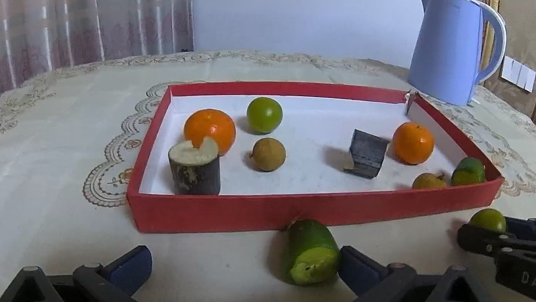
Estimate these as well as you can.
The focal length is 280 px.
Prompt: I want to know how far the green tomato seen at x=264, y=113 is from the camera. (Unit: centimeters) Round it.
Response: Approx. 25 cm

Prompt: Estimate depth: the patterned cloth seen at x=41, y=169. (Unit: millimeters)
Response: Approx. 219 mm

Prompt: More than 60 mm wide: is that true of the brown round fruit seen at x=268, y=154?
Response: No

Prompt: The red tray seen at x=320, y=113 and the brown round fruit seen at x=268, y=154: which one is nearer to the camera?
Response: The brown round fruit

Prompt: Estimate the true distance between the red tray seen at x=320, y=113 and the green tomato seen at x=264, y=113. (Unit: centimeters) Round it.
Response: Approx. 9 cm

